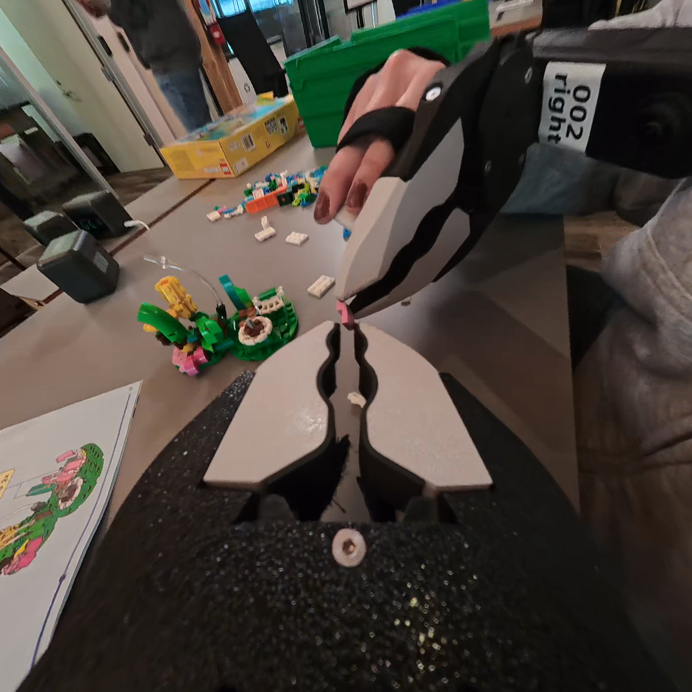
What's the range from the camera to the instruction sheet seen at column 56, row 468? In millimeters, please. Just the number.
209
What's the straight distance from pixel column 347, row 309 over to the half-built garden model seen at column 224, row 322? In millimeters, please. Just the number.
142
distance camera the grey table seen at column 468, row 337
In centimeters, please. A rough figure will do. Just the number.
21
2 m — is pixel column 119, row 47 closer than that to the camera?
nope
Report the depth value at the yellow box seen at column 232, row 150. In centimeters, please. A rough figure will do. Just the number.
54
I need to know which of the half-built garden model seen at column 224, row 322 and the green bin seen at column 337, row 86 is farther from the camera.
green bin
